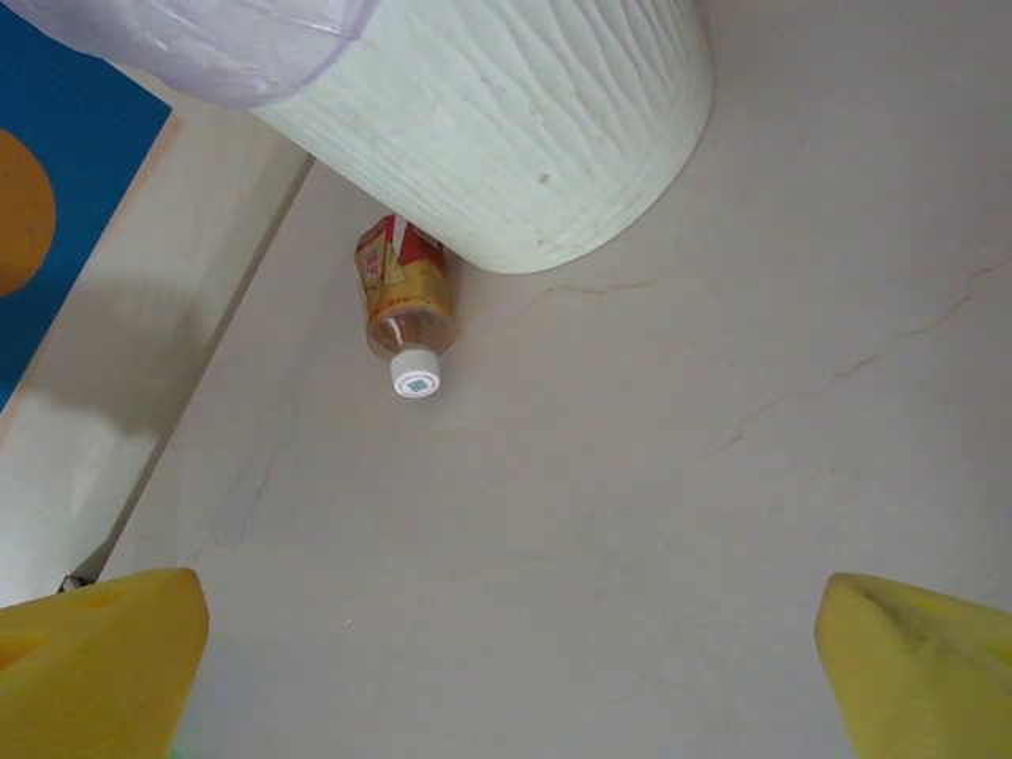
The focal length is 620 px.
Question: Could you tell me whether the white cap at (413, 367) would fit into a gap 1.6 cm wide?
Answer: no

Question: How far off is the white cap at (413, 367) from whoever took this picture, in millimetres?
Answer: 386 mm

